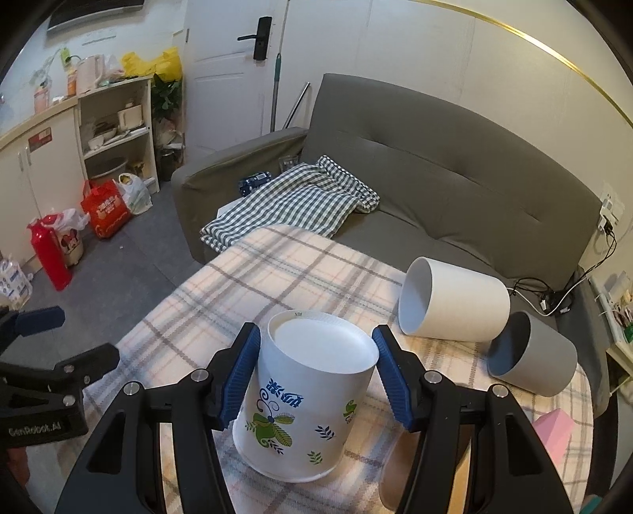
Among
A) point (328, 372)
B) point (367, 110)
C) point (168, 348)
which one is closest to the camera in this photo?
point (328, 372)

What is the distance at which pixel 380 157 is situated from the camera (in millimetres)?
761

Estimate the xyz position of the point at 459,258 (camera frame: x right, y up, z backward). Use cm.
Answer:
(46.6, 2.4, -69.7)

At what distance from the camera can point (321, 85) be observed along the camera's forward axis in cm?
74.7

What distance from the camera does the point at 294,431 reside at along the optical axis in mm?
83

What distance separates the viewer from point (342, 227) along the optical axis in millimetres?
710

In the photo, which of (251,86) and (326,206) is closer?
(326,206)

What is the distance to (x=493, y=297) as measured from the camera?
179mm

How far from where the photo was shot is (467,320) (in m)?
0.179

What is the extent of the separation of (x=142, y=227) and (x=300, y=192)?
3.207ft

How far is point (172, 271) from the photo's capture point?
891mm

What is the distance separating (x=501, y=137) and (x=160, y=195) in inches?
71.72

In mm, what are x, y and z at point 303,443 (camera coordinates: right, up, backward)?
(-6, -76, -84)

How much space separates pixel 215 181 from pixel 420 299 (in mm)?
658

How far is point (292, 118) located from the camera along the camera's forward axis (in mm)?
956

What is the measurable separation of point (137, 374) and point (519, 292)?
0.930 meters

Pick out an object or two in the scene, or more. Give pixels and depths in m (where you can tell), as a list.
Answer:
- white paper cup [305,399]: 0.082 m
- grey cup [532,361]
- grey sofa [436,159]: 0.669 m
- plaid tablecloth [253,284]: 0.237 m
- pink block [554,428]
- checked cloth [293,201]: 0.669 m

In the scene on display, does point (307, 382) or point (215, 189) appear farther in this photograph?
point (215, 189)
